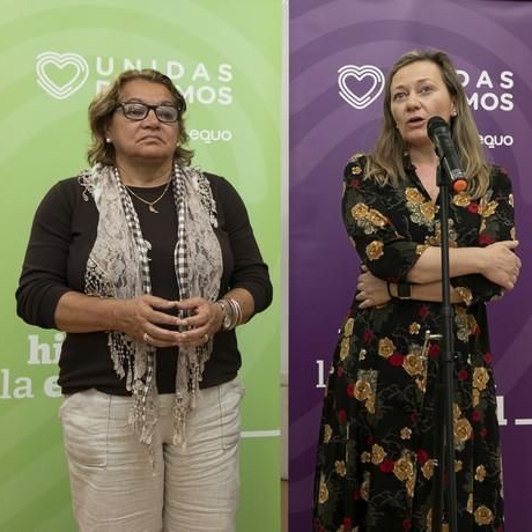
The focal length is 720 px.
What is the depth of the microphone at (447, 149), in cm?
154.0
